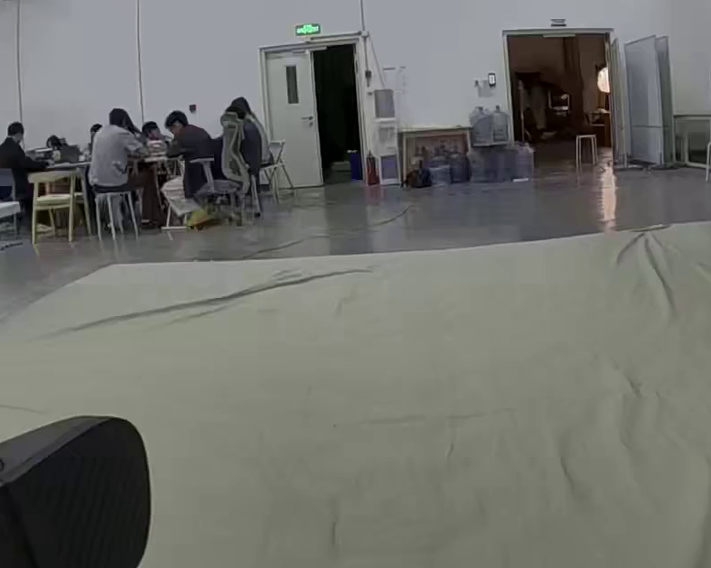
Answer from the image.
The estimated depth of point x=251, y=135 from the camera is 524 cm.
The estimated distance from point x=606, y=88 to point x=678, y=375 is 774 cm.
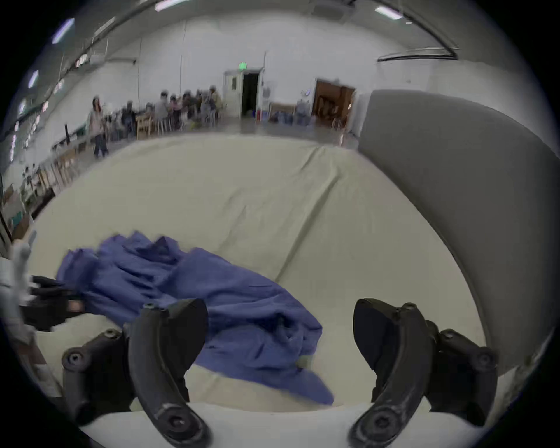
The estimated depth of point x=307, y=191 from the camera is 49 cm.
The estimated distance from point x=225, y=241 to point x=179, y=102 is 524 cm.
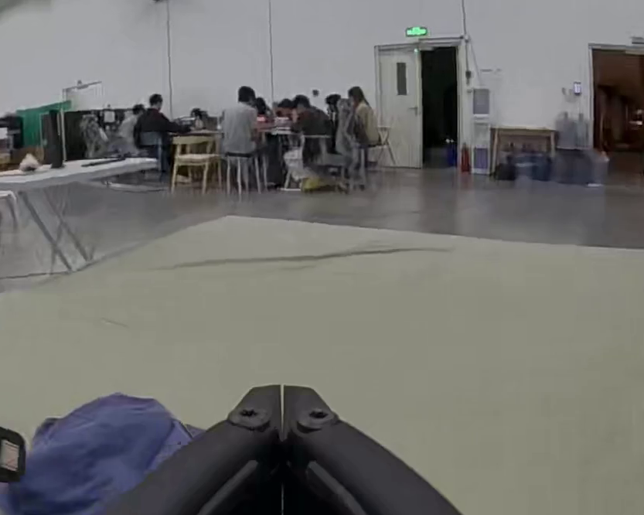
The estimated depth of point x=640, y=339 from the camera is 67 cm.
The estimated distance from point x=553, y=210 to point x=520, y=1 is 373 cm.
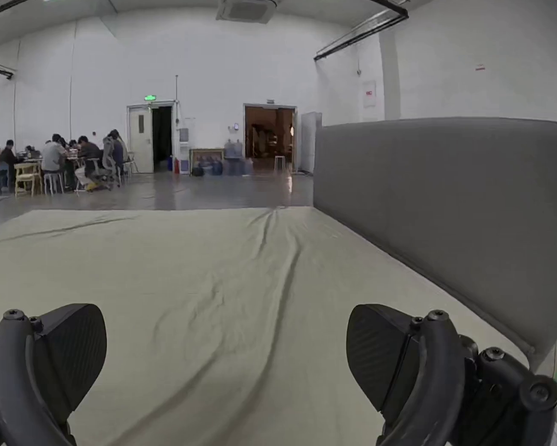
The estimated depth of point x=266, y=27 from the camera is 595 cm.
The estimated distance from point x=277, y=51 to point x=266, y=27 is 89 cm.
